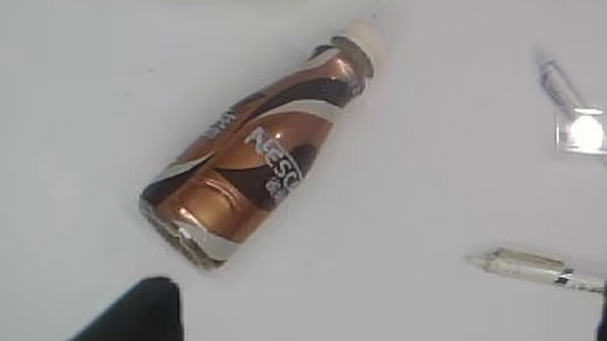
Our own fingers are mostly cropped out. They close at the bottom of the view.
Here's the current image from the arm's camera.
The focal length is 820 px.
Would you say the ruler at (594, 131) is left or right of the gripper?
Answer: Right
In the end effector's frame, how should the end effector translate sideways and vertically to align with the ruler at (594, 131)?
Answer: Right: 0.134m; down: 0.125m
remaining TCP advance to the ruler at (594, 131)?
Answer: 0.389m
